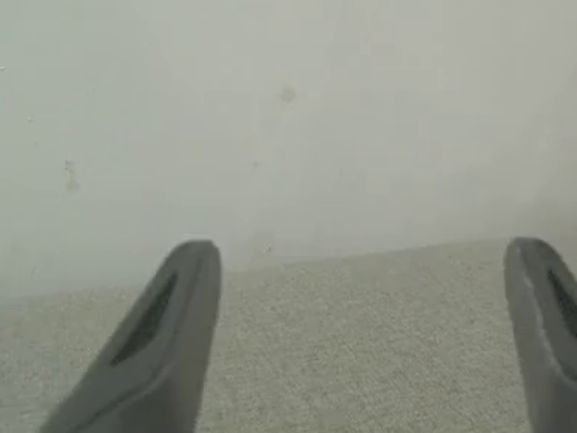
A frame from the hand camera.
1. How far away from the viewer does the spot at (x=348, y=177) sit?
0.495 metres.
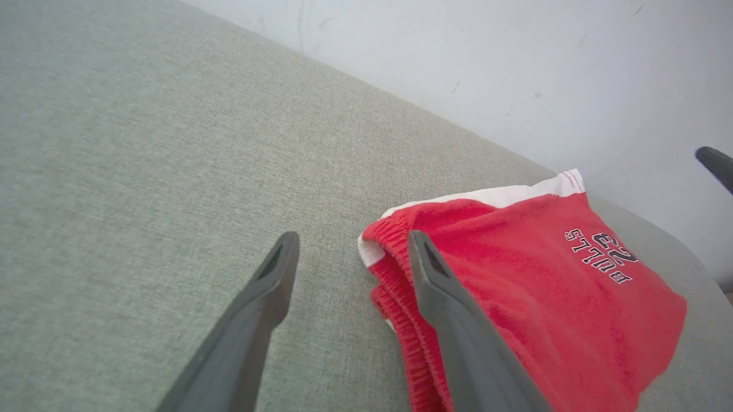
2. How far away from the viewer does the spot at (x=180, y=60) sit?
0.227 metres.
